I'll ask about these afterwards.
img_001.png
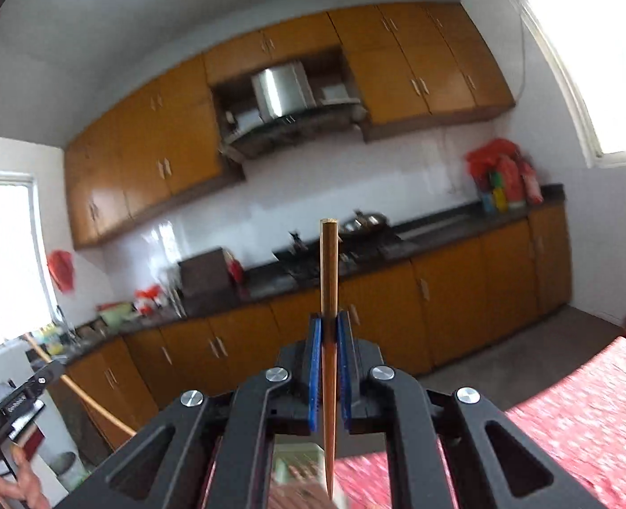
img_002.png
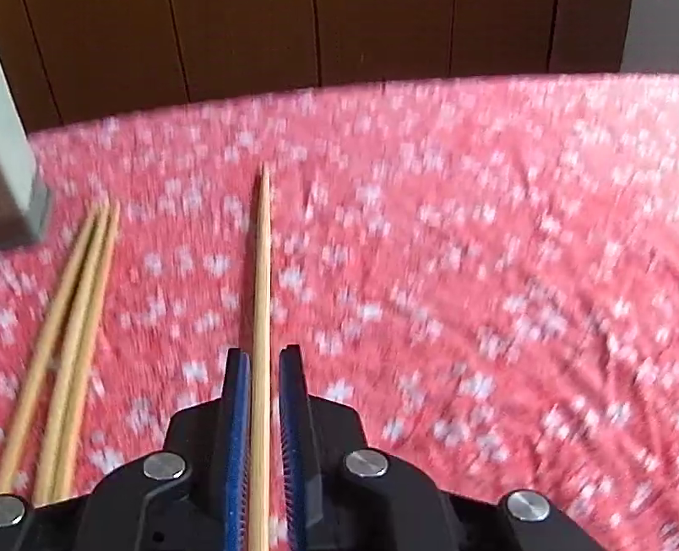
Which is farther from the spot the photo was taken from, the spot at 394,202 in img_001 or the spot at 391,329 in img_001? The spot at 394,202 in img_001
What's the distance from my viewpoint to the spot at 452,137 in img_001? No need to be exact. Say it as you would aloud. One hundred seventy-four centimetres
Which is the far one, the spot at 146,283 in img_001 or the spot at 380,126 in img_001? The spot at 146,283 in img_001
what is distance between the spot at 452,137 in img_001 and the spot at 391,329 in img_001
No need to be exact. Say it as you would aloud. One hundred forty-six centimetres
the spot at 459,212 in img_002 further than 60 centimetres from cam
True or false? False
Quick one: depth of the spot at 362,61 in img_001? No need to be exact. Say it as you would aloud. One hundred thirty-eight centimetres
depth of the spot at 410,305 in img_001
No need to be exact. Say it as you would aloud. One hundred thirty-four centimetres
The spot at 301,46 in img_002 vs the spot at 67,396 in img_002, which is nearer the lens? The spot at 67,396 in img_002
